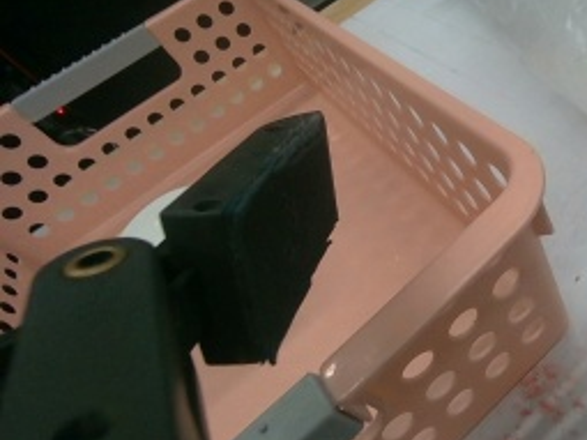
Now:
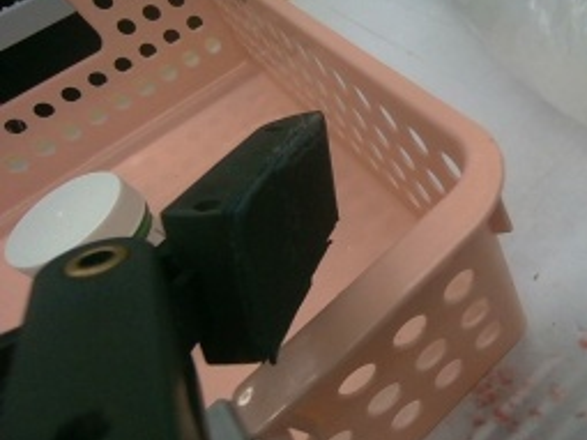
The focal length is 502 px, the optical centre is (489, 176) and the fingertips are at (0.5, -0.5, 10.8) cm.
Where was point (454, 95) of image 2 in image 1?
[493, 112]
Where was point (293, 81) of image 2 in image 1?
[349, 101]
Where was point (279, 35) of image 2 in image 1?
[337, 59]
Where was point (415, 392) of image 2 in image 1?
[468, 381]
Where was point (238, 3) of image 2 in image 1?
[298, 31]
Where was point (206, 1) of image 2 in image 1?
[269, 30]
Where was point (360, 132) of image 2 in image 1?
[412, 146]
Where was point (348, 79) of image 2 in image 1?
[402, 98]
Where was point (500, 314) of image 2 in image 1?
[544, 311]
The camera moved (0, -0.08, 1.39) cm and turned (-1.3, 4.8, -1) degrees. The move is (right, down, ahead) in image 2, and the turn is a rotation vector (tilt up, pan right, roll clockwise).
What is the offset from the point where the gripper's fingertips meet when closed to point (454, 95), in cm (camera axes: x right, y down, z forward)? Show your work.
In image 1: (493, 112)
Lens distortion: small
Without the rotation = (493, 112) rotated by (1.3, -4.8, 1) degrees = (452, 100)
Disparity in y = 100 - 95 = 5 px, too small to triangulate
Depth by eye ≈ 25.1 cm
Right of the camera = (x - centre x) × depth / focal length = (454 - 489) × 25.1 / 502 = -1.8 cm
Down from the camera = (y - centre y) × depth / focal length = (95 - 176) × 25.1 / 502 = -4.1 cm
Offset = (right, down, depth) - fingertips = (-1.8, -4.1, 25.1) - (0.5, -0.5, 10.8) = (-2.3, -3.6, 14.3) cm
Would closing now pinch that exact spot? no
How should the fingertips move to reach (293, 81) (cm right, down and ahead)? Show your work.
In image 1: (349, 101)
Lens distortion: small, but the shift is too small to rely on once the turn is undone
Depth by eye ≈ 23.4 cm
Right of the camera = (x - centre x) × depth / focal length = (293 - 489) × 23.4 / 502 = -9.1 cm
Down from the camera = (y - centre y) × depth / focal length = (81 - 176) × 23.4 / 502 = -4.4 cm
Offset = (right, down, depth) - fingertips = (-9.1, -4.4, 23.4) - (0.5, -0.5, 10.8) = (-9.6, -3.9, 12.6) cm
Would closing now pinch that exact spot? no
